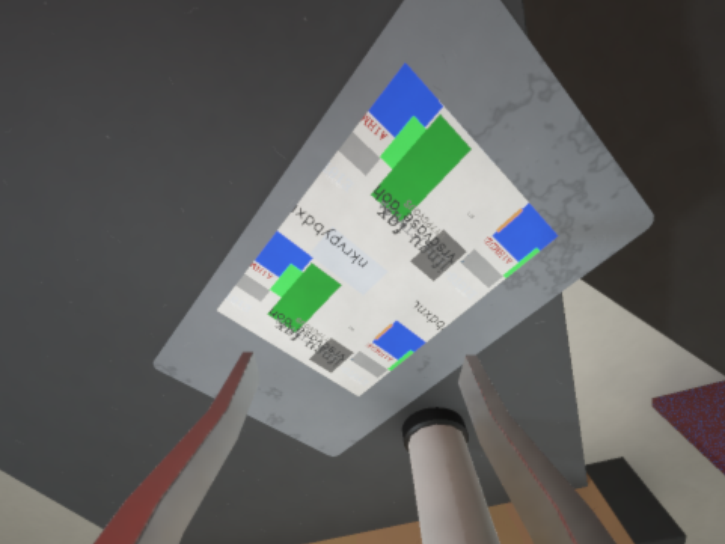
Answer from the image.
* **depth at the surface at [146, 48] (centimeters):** 21.3
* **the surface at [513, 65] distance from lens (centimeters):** 21.9
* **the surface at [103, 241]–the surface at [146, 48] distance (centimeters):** 18.1
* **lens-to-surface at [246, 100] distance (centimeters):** 22.8
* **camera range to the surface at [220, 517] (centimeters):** 51.9
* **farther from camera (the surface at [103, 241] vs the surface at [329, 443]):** surface at [329, 443]
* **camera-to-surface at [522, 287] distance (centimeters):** 30.4
